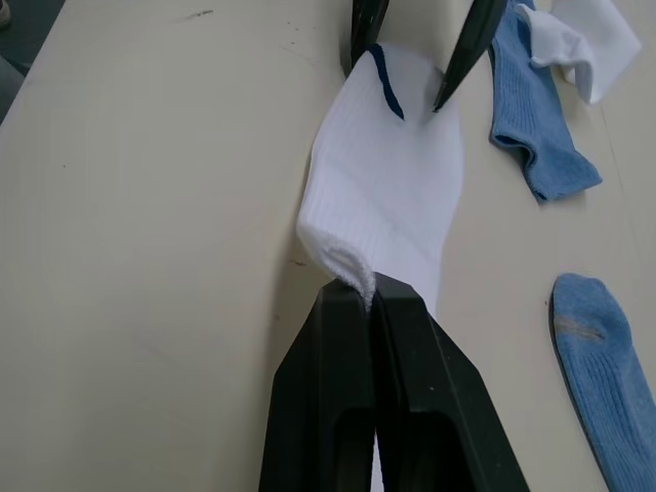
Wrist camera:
In this photo, of the spot at pixel 304,327 and the spot at pixel 584,38, the one closer to the camera is the spot at pixel 304,327.
In camera coordinates, the spot at pixel 611,462 has a depth of 7.8 inches.
The camera sees the spot at pixel 293,35 at a depth of 7.0 inches.
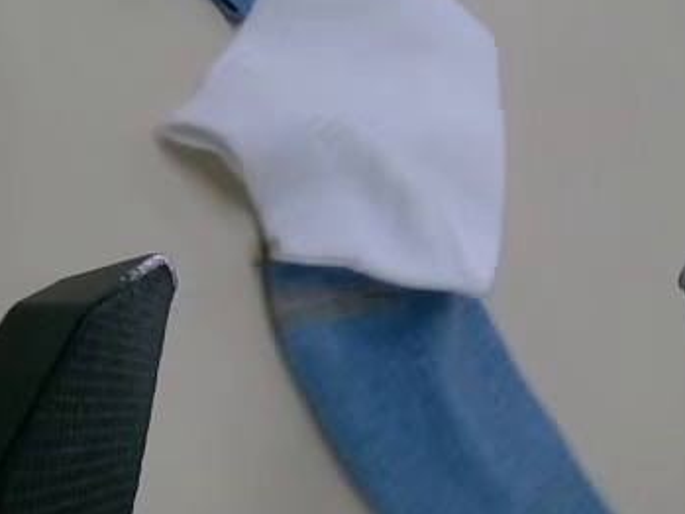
In this photo, of the spot at pixel 199,150 and the spot at pixel 110,369, the one closer to the camera is the spot at pixel 110,369.
In camera coordinates, the spot at pixel 468,299 has a depth of 9.2 inches.
The camera sees the spot at pixel 167,218 at a depth of 7.0 inches.
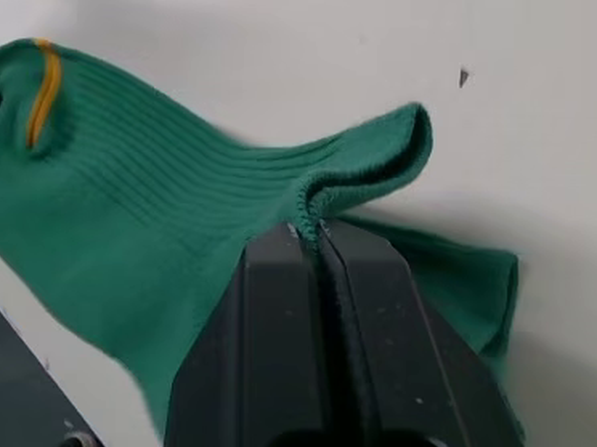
In this photo, of the spot at pixel 302,82 and the spot at pixel 591,305, the one closer to the camera is the spot at pixel 591,305.
In camera coordinates, the spot at pixel 172,191 has a depth of 8.5 inches.
The camera sees the spot at pixel 382,247 at a depth of 3.2 inches.
